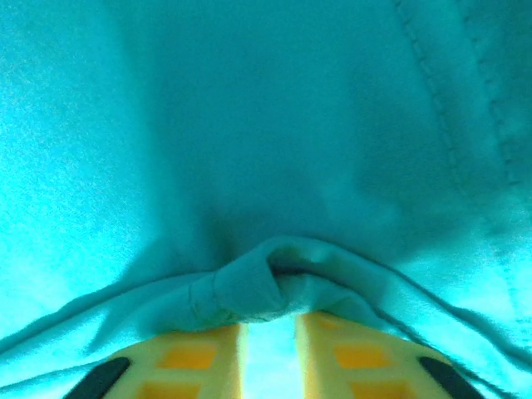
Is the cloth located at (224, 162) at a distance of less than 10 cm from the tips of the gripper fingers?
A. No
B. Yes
B
